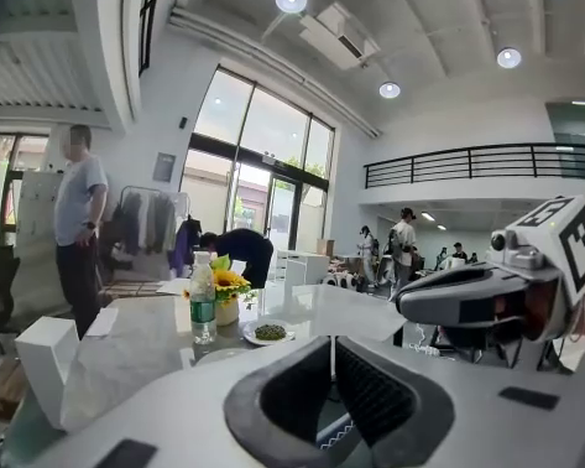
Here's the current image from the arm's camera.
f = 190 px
[request] What is the depth value of the spot at (412, 308), in metres? Round it.
[reply] 0.1
[request] What's the difference between how far the spot at (299, 237) is and how far the spot at (188, 154) is from the camera, in metres? Round it.
[reply] 1.4
[request] How long would a straight line from the spot at (296, 68) to the spot at (438, 146) be, in metres? Round it.
[reply] 4.0
[request] From the camera's point of view, is the spot at (438, 146) more than 6.8 m away? Write 1 for yes and 0 for no.
[reply] 0
[request] How far off is the spot at (299, 237) from the spot at (412, 308), in metres? Round it.
[reply] 4.6
